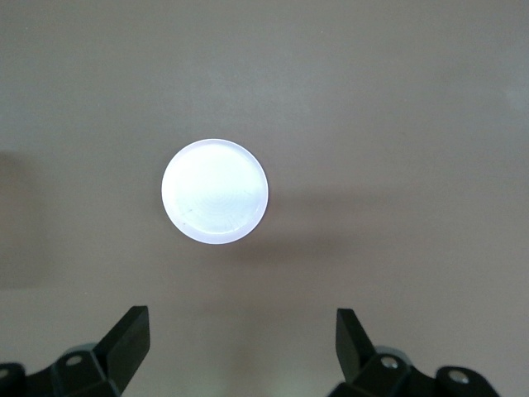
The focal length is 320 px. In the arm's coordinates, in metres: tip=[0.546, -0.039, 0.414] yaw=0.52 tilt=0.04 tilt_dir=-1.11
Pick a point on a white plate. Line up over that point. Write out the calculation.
White plate: pixel (213, 182)
Going straight down, the gripper lands at: (258, 199)
Gap right in the picture ≈ -0.078 m
Gap up in the picture ≈ 0.031 m
Picture right, in the arm's axes = (cos(yaw), sin(yaw)) = (cos(0.52), sin(0.52)) = (0.868, 0.497)
Picture up, in the arm's axes = (-sin(yaw), cos(yaw)) = (-0.497, 0.868)
Move = gap right * picture right + gap up * picture up = -0.078 * (0.868, 0.497) + 0.031 * (-0.497, 0.868) = (-0.083, -0.012) m
Target = tip + move = (0.546, -0.039) + (-0.083, -0.012) = (0.463, -0.051) m
Length of the move = sqrt((-0.083)^2 + (-0.012)^2) = 0.084 m
Already lined up (within 0.02 m)? 0.084 >= 0.02, so no
